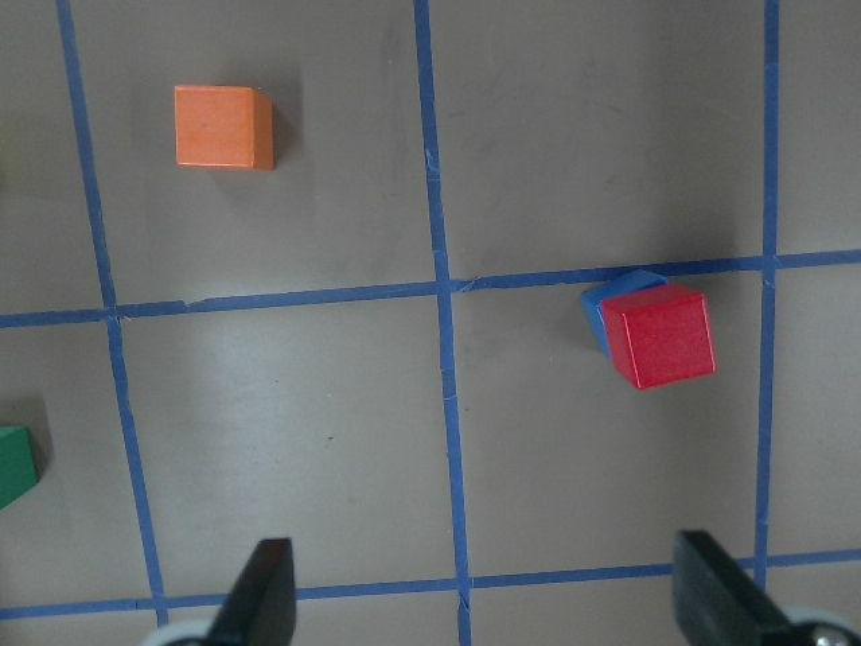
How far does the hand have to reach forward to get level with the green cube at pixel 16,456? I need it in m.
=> Looks like 0.294 m.
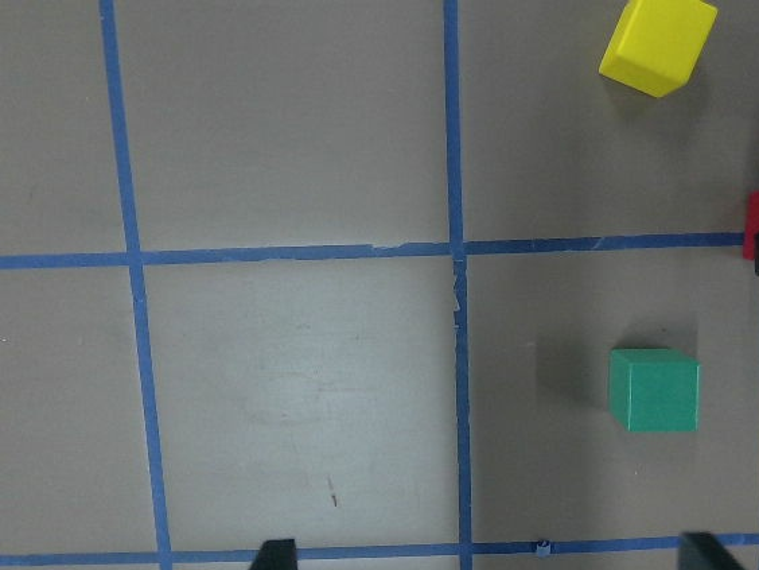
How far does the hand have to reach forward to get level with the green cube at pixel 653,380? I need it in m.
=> Looks like 0.267 m.
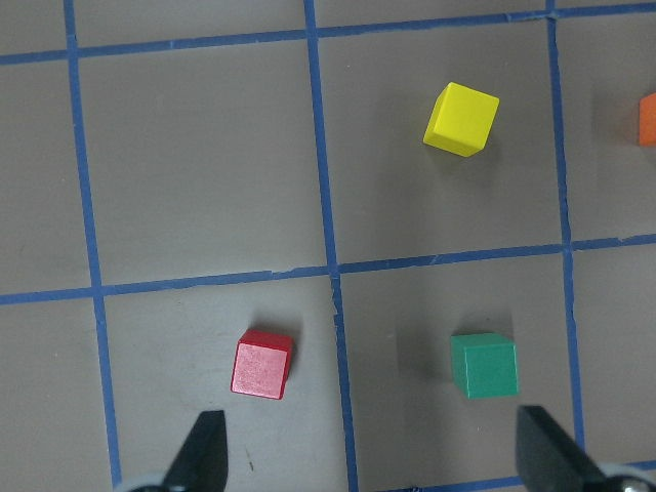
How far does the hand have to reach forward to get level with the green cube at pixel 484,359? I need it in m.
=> Looks like 0.274 m.
